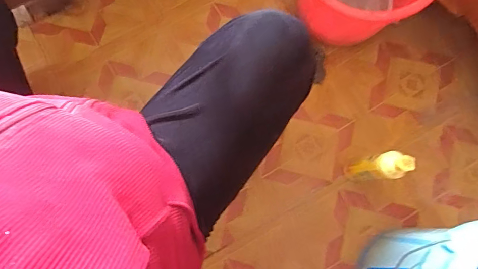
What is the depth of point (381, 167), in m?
0.792
